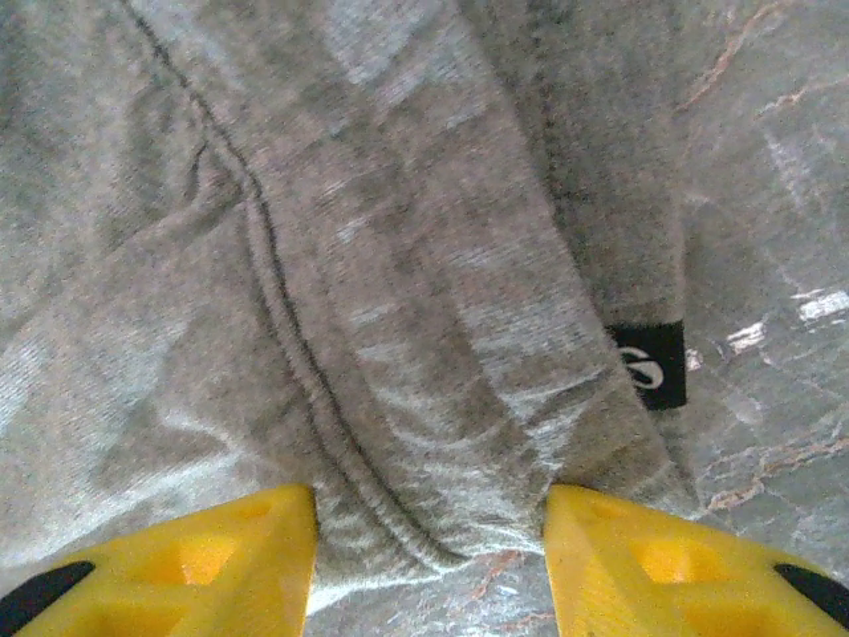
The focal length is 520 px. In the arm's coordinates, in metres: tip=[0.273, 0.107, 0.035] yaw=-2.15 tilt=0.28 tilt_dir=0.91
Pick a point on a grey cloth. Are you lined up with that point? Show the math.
Grey cloth: pixel (325, 244)
Going straight down, the gripper lands at: (442, 482)
Offset right in the picture ≈ -0.023 m
Offset up in the picture ≈ 0.043 m
Picture right, in the arm's axes = (cos(yaw), sin(yaw)) = (cos(-2.15), sin(-2.15)) = (-0.547, -0.837)
Picture up, in the arm's axes = (-sin(yaw), cos(yaw)) = (0.837, -0.547)
Move = offset right × picture right + offset up × picture up = -0.023 × (-0.547, -0.837) + 0.043 × (0.837, -0.547) = (0.049, -0.004) m
Goal = tip + move = (0.273, 0.107) + (0.049, -0.004) = (0.322, 0.103) m
Distance to move = √(0.049² + (-0.004)²) = 0.049 m
Lined up (within 0.02 m)? 0.049 ≥ 0.02, so no
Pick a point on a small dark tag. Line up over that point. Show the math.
Small dark tag: pixel (650, 348)
Going straight down, the gripper lands at: (442, 482)
Offset right in the picture ≈ 0.034 m
Offset up in the picture ≈ 0.028 m
Picture right, in the arm's axes = (cos(yaw), sin(yaw)) = (cos(-2.15), sin(-2.15)) = (-0.547, -0.837)
Picture up, in the arm's axes = (-sin(yaw), cos(yaw)) = (0.837, -0.547)
Move = offset right × picture right + offset up × picture up = 0.034 × (-0.547, -0.837) + 0.028 × (0.837, -0.547) = (0.005, -0.044) m
Goal = tip + move = (0.273, 0.107) + (0.005, -0.044) = (0.278, 0.063) m
Distance to move = √(0.005² + (-0.044)²) = 0.044 m
Lined up already (within 0.02 m)? 0.044 ≥ 0.02, so no
